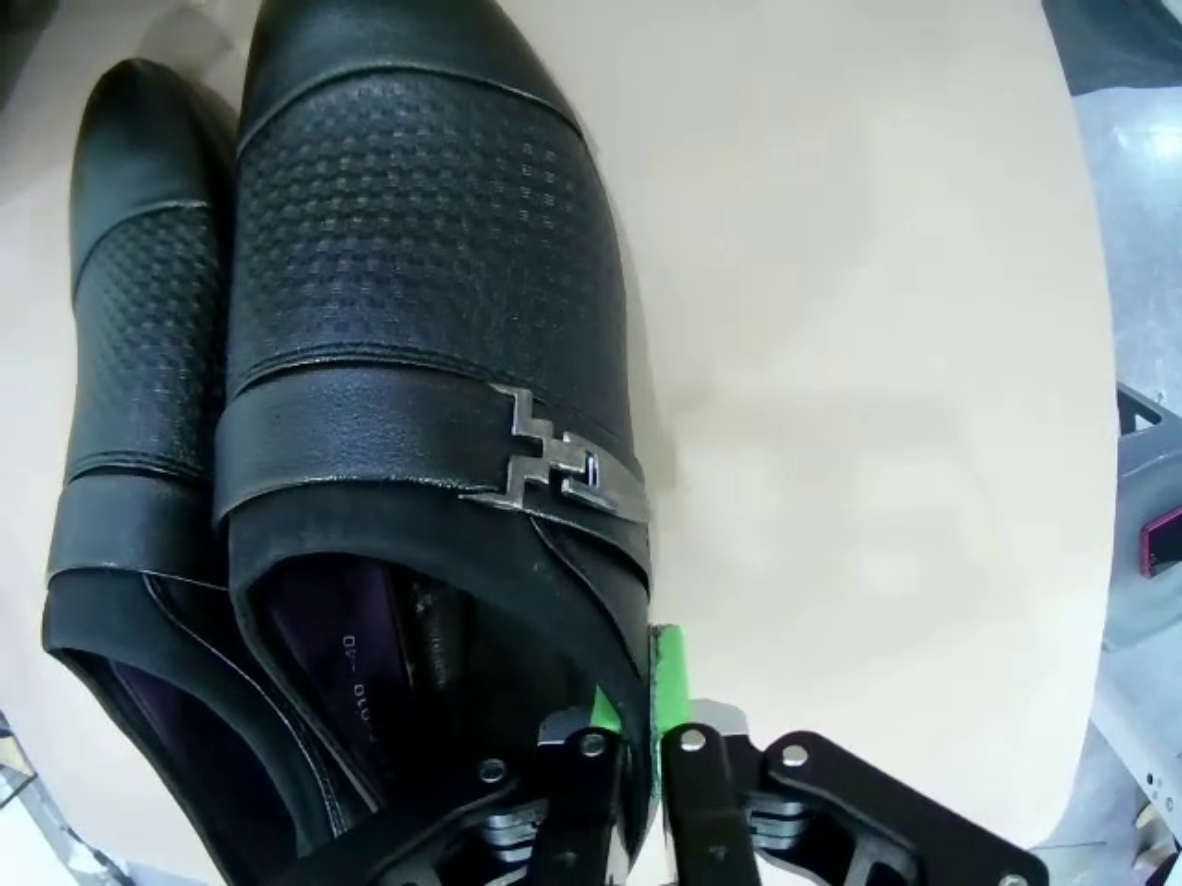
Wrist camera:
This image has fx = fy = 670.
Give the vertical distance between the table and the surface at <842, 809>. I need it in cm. 11.5 centimetres
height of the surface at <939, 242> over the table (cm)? 0.0 centimetres
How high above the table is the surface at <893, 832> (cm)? 12.2 centimetres
